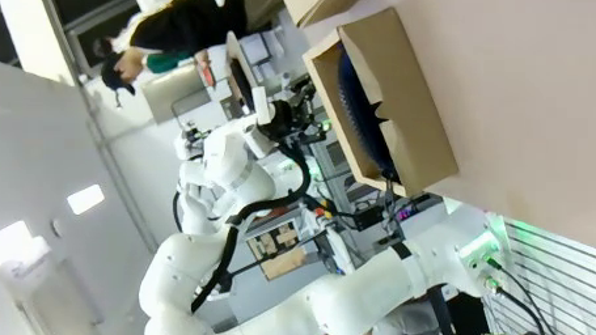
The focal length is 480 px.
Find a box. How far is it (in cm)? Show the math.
Pixel: (375, 39)
Edges: (345, 25), (417, 192)
Size in pixels = sqrt((417 - 345)^2 + (192 - 25)^2) = 182 px
Actual size: about 23.7 cm
Depth = focal length * actual size / size in pixels = 480 * 23.7 / 182 = 62.5 cm
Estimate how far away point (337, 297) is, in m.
0.873
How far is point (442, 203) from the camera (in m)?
2.636
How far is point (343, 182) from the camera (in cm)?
249.3
